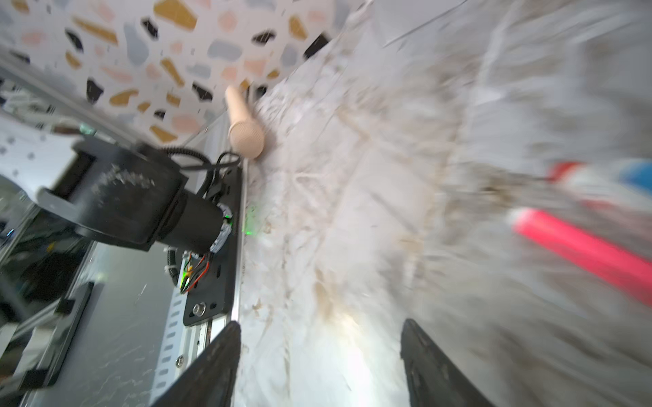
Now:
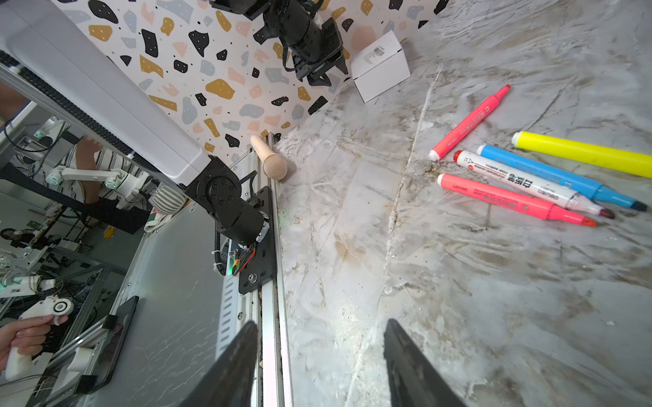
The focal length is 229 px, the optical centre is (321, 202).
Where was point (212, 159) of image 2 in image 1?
moved
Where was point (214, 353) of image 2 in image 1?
[147, 403]
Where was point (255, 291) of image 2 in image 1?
[203, 326]
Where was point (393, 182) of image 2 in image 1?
[418, 198]
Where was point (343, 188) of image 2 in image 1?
[337, 190]
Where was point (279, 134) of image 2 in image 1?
[264, 88]
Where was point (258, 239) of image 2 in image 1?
[213, 249]
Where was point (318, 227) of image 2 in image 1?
[294, 249]
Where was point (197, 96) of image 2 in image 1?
[143, 22]
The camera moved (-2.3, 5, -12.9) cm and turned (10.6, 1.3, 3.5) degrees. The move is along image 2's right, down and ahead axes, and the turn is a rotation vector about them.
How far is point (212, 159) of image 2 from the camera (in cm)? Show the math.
Match in image 1: it moved, so can't triangulate
Depth by eye ≈ 32.4 cm
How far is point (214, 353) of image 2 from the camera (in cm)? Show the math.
Match in image 1: (147, 403)
Lens distortion: small, but non-square pixels can throw off triangulation
Depth by eye ≈ 32.5 cm
